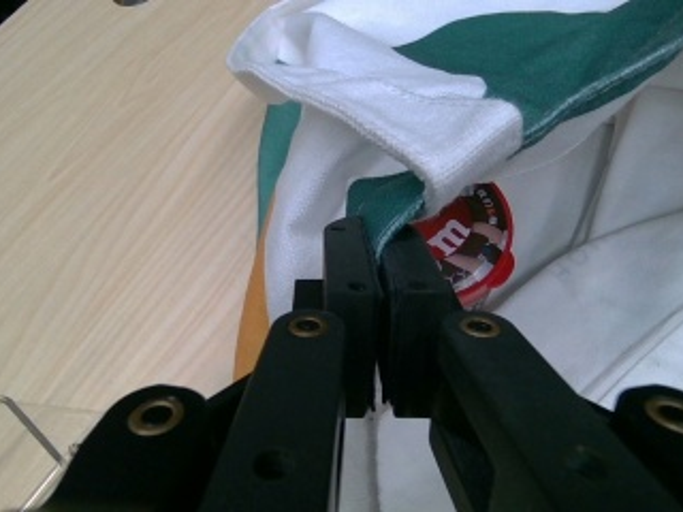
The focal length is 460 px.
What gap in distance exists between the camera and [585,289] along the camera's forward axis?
8.62 inches

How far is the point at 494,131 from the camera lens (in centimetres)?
9.8

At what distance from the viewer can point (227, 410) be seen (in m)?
0.070

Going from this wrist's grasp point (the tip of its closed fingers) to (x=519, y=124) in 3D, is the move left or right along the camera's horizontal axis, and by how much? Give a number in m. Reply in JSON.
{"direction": "right", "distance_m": 0.029}

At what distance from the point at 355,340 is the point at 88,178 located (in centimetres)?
30.0

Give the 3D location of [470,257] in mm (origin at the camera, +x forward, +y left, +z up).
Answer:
(175, -49, 0)

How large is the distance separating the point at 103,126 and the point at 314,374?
33.4 centimetres

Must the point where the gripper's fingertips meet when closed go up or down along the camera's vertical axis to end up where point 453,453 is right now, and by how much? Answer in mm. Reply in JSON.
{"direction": "down", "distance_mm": 28}

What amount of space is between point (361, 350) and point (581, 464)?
0.132 feet

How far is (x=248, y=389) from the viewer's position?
0.199ft

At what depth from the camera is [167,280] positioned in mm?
276

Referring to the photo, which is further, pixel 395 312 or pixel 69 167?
pixel 69 167

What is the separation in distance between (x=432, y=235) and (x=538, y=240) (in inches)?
3.93

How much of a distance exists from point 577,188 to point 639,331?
8.7 centimetres

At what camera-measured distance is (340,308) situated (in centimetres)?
8.3

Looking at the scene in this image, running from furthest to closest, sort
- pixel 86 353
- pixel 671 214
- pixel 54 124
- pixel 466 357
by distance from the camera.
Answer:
pixel 54 124 > pixel 86 353 > pixel 671 214 > pixel 466 357

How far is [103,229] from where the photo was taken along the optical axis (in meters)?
0.297

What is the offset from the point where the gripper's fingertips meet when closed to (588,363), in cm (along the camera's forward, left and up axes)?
(9.3, -10.0, -4.6)

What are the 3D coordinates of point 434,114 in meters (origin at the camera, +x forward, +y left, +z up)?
(0.104, -0.021, 0.032)

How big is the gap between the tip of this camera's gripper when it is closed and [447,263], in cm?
7.1

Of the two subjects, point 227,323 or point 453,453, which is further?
point 227,323

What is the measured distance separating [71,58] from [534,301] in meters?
0.384

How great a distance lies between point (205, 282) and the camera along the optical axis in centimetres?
27.1

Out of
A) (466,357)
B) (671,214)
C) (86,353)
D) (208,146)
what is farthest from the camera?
(208,146)

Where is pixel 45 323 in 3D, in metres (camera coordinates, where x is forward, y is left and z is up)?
(0.278, 0.179, -0.041)

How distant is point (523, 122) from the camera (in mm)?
99
